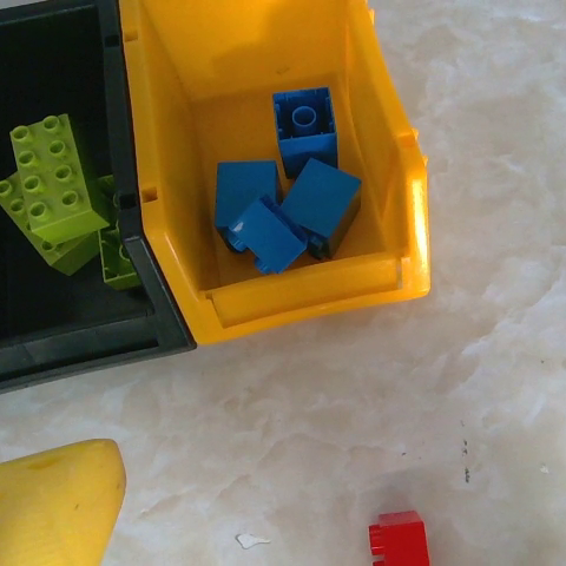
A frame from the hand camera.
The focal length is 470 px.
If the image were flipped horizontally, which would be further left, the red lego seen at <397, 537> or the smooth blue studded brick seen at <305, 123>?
the red lego

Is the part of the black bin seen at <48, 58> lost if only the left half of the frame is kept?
no

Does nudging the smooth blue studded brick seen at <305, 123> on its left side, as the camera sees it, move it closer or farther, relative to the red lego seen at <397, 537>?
closer

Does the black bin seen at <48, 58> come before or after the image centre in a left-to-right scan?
before

